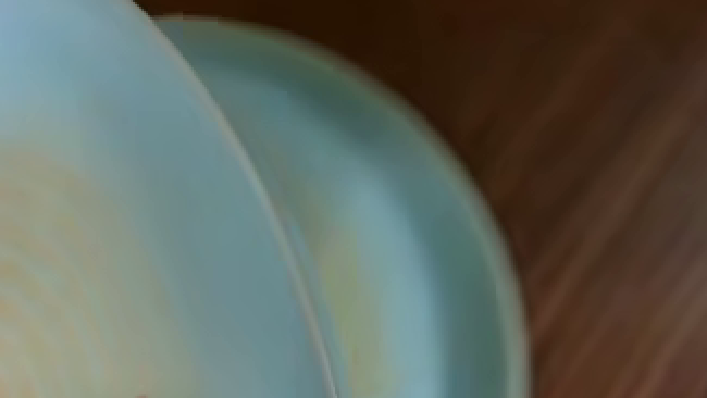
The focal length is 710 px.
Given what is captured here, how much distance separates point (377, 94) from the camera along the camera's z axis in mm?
205

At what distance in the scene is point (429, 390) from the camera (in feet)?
0.641

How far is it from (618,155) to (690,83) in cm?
2.9

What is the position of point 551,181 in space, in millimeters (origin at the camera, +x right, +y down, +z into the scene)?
(56, -5, 198)

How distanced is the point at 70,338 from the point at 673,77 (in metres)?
0.169

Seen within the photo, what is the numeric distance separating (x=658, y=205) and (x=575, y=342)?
4.4 cm

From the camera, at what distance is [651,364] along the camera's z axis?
0.624 feet

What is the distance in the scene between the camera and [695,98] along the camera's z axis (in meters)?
0.197

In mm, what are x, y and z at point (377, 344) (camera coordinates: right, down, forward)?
(7, 41, 198)

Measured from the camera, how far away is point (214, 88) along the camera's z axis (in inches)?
8.27

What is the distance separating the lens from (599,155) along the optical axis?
0.648 ft

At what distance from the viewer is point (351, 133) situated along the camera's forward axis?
20.5 centimetres

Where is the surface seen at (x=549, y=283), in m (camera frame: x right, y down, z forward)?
(0.054, 0.023, 0.195)

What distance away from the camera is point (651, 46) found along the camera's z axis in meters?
0.200

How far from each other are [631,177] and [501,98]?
4.2 cm

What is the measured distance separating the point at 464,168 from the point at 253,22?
0.077 meters

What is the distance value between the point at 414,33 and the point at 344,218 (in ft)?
0.189

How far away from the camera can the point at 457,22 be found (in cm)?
20.6
